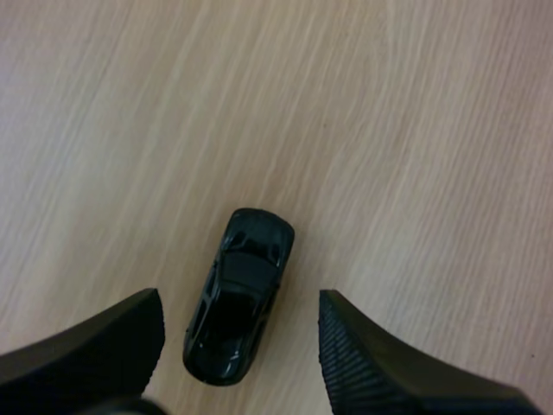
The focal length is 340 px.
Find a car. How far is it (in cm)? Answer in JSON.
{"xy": [240, 298], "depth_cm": 12.4}
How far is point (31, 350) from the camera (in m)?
0.074
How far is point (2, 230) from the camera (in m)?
0.140
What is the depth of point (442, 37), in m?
0.154
